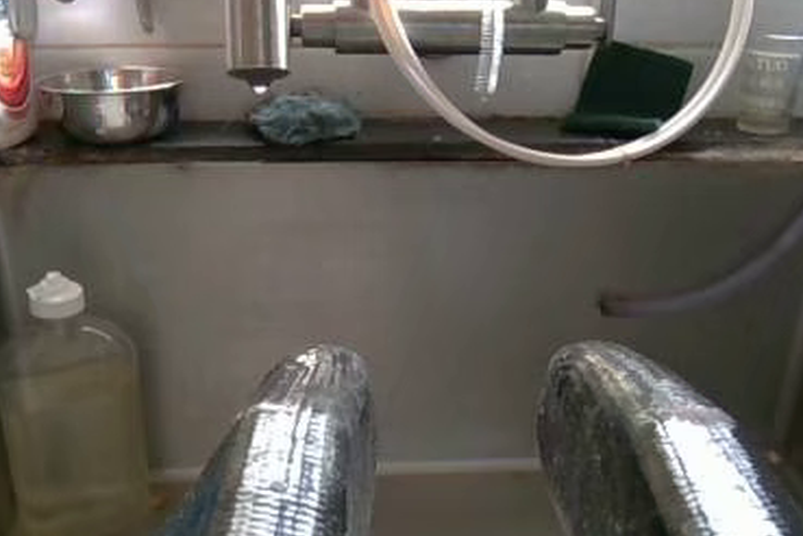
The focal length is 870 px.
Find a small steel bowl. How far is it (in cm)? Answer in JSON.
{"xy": [103, 105], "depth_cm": 49.6}
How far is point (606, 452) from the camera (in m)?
0.08
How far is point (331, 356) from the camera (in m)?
0.09
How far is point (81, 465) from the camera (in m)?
0.51
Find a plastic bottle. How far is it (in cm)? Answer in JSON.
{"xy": [66, 373], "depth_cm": 48.9}
